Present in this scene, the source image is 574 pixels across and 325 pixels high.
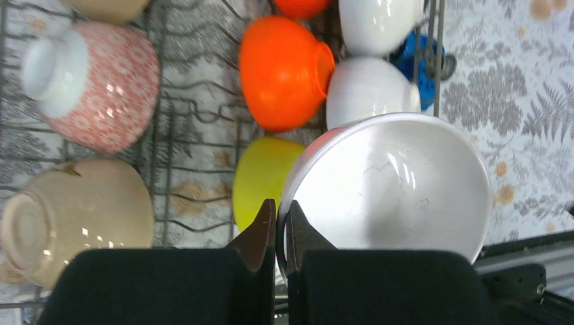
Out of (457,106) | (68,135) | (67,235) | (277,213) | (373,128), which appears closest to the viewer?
(277,213)

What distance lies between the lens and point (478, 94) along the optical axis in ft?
1.349

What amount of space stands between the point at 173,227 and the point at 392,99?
0.854 feet

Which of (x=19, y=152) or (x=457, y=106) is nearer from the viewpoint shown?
(x=19, y=152)

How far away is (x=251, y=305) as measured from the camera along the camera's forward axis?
4.8 centimetres

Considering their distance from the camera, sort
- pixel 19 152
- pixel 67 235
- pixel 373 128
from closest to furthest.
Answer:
pixel 373 128
pixel 67 235
pixel 19 152

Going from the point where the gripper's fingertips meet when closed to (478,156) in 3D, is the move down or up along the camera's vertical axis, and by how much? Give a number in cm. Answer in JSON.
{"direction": "up", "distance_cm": 2.3}

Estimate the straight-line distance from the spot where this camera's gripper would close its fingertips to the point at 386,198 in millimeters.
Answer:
69

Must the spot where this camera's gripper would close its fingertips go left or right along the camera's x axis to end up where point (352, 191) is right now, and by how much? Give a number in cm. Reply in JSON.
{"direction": "right", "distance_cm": 4.1}

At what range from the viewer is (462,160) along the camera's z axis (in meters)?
0.147

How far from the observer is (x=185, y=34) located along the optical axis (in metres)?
0.316

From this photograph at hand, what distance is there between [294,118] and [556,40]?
1.523 feet

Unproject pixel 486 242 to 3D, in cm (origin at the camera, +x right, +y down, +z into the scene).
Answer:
(28.9, 11.2, 42.1)

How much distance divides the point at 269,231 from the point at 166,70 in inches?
10.93

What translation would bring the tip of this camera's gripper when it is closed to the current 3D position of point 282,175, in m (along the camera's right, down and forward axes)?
(-0.003, -0.011, 0.097)

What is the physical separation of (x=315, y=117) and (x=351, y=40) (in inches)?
3.88

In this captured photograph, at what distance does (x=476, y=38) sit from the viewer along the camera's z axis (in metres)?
0.408

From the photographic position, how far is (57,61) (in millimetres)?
207

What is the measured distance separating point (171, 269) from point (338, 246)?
0.157m

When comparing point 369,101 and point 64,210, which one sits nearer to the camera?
point 64,210

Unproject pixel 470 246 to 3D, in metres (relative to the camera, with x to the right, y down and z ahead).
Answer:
(0.096, 0.043, 0.153)

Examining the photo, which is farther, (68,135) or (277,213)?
(68,135)

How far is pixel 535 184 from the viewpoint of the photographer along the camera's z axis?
17.35 inches

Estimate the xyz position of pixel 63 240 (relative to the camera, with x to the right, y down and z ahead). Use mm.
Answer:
(-160, 53, 205)

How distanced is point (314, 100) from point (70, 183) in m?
0.207

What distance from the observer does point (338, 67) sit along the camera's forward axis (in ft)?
0.916

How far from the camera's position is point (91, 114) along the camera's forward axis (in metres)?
0.217
